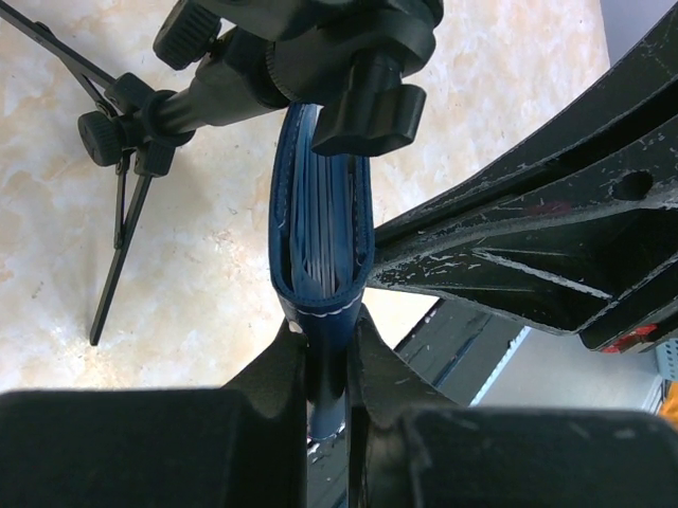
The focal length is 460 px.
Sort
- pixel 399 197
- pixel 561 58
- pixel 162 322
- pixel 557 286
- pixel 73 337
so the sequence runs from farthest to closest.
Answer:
1. pixel 561 58
2. pixel 399 197
3. pixel 162 322
4. pixel 73 337
5. pixel 557 286

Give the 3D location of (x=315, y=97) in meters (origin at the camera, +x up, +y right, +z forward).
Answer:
(0.034, -0.005, 0.100)

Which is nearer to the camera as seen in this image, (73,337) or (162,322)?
(73,337)

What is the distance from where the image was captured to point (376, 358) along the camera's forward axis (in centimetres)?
9.7

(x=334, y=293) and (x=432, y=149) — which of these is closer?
(x=334, y=293)

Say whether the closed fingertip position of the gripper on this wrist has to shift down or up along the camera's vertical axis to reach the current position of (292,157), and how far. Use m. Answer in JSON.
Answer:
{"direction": "up", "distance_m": 0.042}

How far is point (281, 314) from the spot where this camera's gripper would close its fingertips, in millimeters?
173

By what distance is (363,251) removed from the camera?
0.098 meters

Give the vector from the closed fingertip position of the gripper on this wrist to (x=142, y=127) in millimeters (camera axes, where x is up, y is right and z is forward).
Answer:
(70, -76, 32)

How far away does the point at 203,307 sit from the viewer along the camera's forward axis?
0.916 feet

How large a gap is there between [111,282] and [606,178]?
8.93 inches

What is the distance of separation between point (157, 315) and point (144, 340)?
0.015 meters

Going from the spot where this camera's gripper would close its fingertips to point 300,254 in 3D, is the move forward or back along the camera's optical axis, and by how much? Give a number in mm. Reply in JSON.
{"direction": "back", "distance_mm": 52}

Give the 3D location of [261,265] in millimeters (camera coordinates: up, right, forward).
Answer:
(-7, -52, 303)

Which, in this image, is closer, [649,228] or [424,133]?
[649,228]

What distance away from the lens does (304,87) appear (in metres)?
0.099

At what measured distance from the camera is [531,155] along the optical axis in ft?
0.448

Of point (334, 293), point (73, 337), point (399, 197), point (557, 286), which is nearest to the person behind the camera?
point (334, 293)

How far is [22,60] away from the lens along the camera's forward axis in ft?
0.692

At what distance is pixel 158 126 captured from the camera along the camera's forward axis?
0.179 metres

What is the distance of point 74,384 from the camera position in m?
0.236

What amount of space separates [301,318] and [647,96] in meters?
0.108

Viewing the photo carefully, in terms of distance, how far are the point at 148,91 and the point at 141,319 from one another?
0.429 ft

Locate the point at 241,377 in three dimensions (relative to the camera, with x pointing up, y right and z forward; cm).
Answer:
(-2.4, -1.9, 8.9)

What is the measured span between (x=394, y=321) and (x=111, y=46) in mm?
281

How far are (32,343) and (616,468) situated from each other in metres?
0.259

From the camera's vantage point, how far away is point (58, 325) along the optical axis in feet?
0.753
